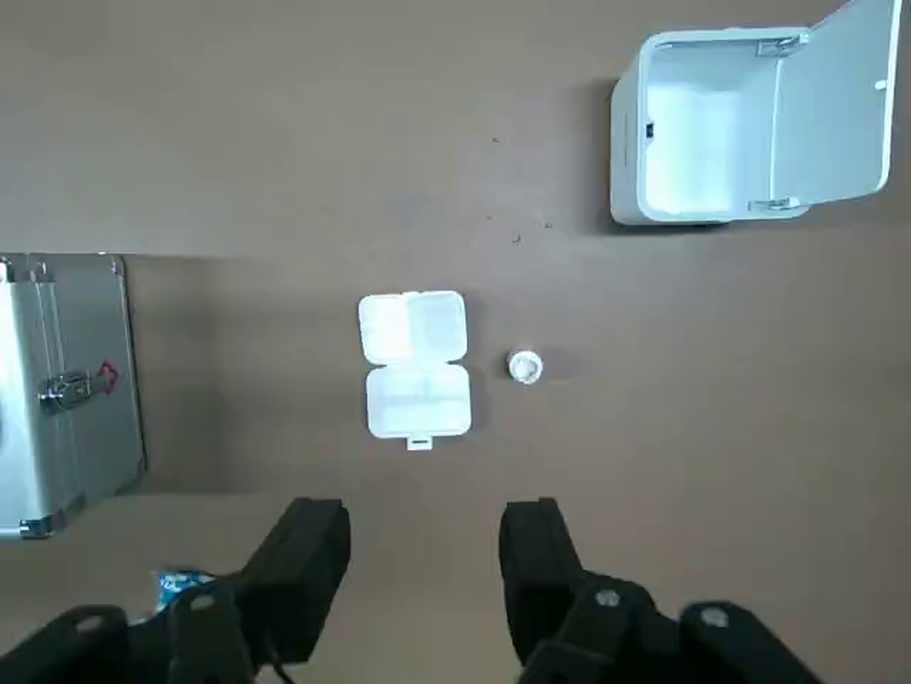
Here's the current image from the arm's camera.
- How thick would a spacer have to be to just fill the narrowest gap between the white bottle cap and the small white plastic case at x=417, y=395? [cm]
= 4
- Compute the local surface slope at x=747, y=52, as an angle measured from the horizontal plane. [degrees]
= 89
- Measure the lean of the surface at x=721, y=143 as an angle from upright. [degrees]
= 86
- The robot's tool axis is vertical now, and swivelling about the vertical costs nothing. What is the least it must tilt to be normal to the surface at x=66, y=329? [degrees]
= 90
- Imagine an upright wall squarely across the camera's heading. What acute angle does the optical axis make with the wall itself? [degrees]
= 9
